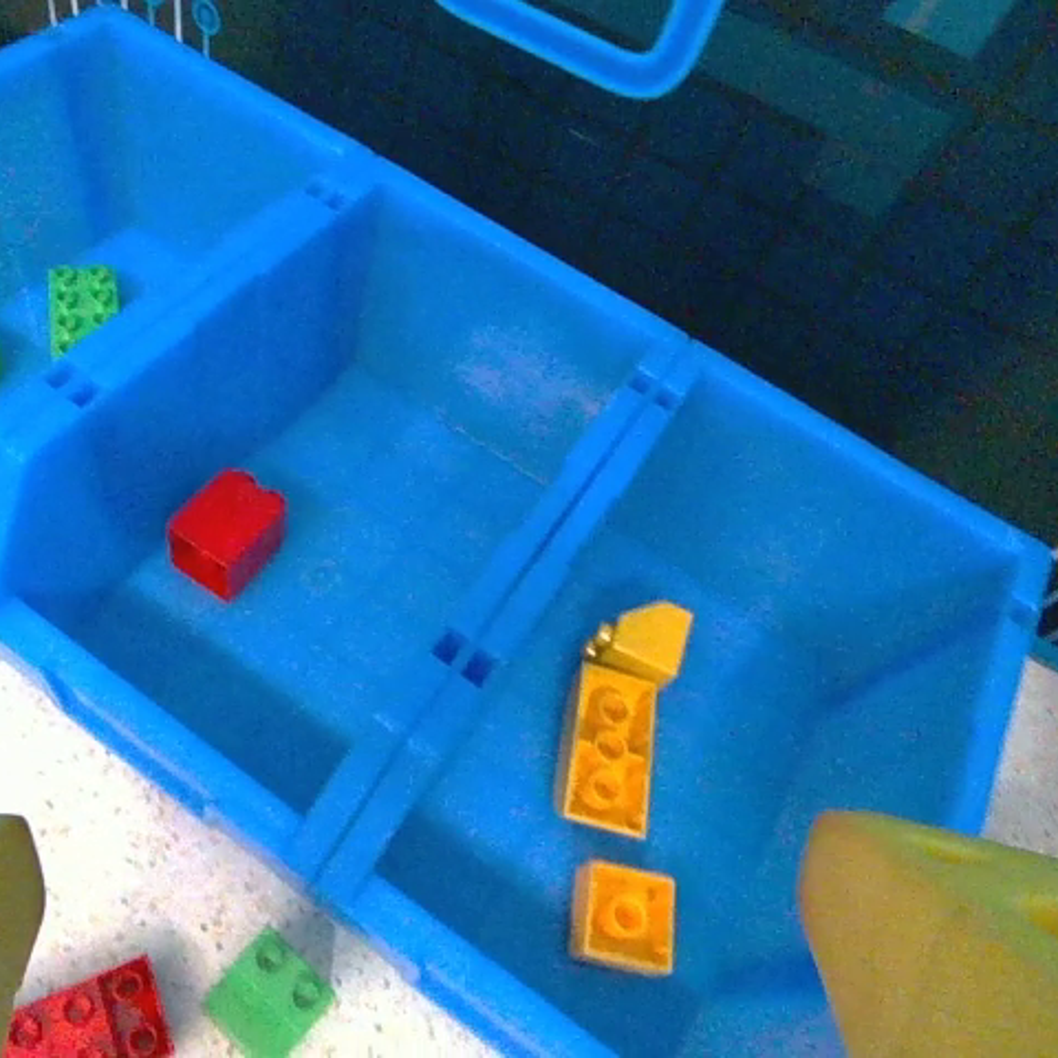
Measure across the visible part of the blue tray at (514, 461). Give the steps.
True size ≈ 25.1 cm
Edge pixels: (170, 791), (503, 232)
Size in pixels = sqrt((503 - 170)^2 + (791 - 232)^2) = 651 px
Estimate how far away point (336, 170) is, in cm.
35.7
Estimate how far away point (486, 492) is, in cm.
41.7
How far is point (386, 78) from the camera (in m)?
0.418
